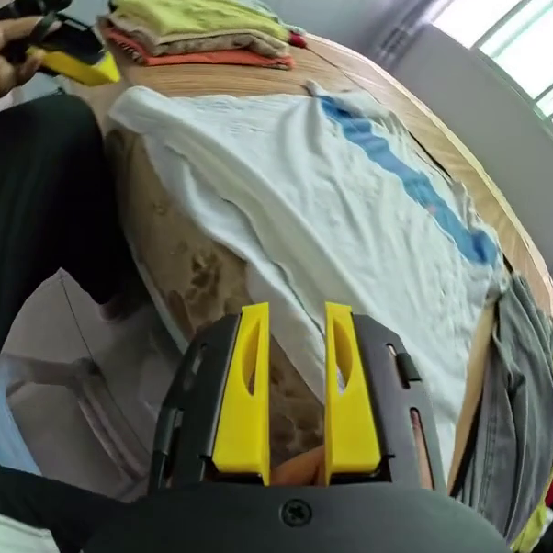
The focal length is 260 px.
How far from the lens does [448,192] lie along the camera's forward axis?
58.0cm

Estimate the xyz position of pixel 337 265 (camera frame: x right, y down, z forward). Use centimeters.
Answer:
(6.4, -1.2, 26.6)

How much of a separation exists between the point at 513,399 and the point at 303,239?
0.375 metres

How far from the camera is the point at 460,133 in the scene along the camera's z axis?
5.223 ft

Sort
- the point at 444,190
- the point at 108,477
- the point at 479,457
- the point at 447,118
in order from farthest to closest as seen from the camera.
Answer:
the point at 447,118 > the point at 444,190 > the point at 108,477 > the point at 479,457

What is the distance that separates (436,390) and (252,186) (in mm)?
318

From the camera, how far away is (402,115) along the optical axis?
766mm

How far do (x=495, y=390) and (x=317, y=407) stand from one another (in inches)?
12.18

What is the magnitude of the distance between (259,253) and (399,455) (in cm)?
21.0

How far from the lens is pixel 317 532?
33mm

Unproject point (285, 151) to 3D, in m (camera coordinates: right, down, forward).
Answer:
(0.009, -0.174, 0.337)

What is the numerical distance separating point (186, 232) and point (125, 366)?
21.58 inches

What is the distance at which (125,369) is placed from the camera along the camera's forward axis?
60.6 cm

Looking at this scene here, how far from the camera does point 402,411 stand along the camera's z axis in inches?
2.46

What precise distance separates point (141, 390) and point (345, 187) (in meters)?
0.672

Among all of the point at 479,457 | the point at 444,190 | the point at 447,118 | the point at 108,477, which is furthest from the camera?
the point at 447,118

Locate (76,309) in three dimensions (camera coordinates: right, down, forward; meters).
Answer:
(-0.592, 0.072, 0.629)

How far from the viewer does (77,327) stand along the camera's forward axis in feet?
1.986

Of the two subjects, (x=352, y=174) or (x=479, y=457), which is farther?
(x=352, y=174)

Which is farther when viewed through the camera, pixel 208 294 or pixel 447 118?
pixel 447 118

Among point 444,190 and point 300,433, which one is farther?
point 444,190

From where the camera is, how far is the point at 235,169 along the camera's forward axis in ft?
0.876

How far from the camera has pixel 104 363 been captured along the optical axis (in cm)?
59.2
